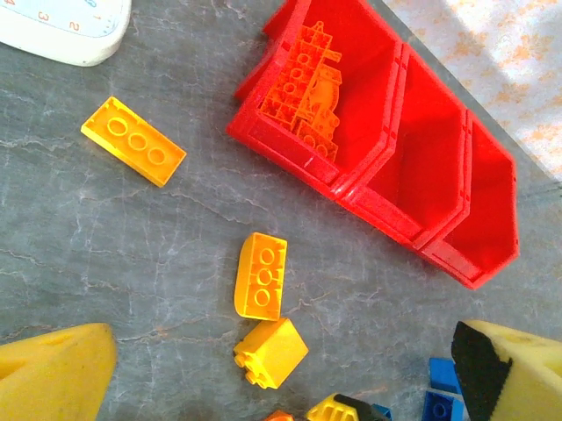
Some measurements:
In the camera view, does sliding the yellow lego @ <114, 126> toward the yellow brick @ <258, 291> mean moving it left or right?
right

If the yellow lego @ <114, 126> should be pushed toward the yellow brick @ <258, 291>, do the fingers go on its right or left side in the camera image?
left

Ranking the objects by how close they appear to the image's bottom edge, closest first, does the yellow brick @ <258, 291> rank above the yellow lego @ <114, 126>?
yes

